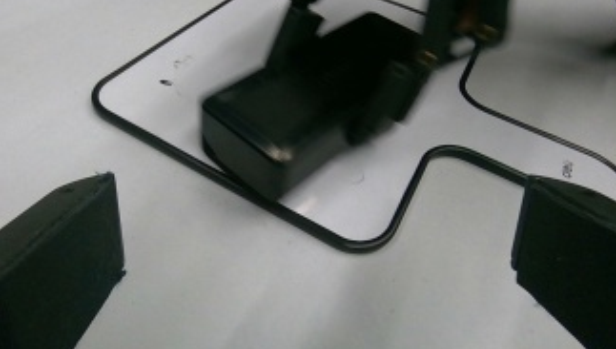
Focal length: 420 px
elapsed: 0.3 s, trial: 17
Is it the point at 163,77 or the point at 405,10 that's farther from the camera?
=> the point at 405,10
If you measured from the camera, would the point at 548,18 or the point at 73,220 be closer?
=> the point at 73,220
Give me the direct distance from the point at 548,18 to the point at 163,77.
=> 29.3 cm
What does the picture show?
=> A blurry black object and dark mechanical parts are over a white surface marked with a black outline, with a dark gripper jaw at each side.
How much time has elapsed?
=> The elapsed time is 0.3 s.
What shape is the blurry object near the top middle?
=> It is roughly a rectangular box with rounded corners.
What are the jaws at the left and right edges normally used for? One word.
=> Gripping
